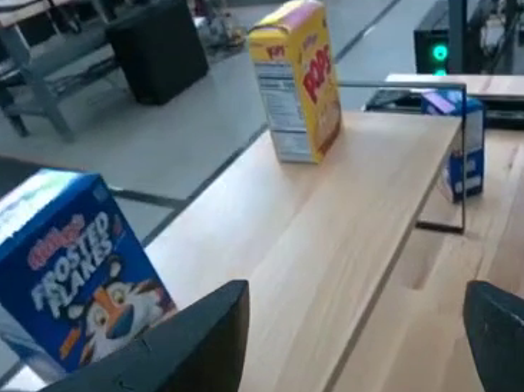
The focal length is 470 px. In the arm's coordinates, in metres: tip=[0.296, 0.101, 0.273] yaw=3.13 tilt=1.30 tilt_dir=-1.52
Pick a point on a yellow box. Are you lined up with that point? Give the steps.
Yellow box: pixel (295, 79)
Going straight down, the gripper lands: below the picture
Offset right in the picture ≈ -0.040 m
Offset up in the picture ≈ 0.292 m
Picture right, in the arm's axes = (cos(yaw), sin(yaw)) = (cos(3.13), sin(3.13)) = (-1.000, 0.012)
Picture up, in the arm's axes = (-sin(yaw), cos(yaw)) = (-0.012, -1.000)
Move = offset right × picture right + offset up × picture up = -0.040 × (-1.000, 0.012) + 0.292 × (-0.012, -1.000) = (0.036, -0.292) m
Goal = tip + move = (0.296, 0.101) + (0.036, -0.292) = (0.332, -0.191) m
Distance to move = √(0.036² + (-0.292)²) = 0.294 m
Lined up (within 0.02 m)? 0.294 ≥ 0.02, so no
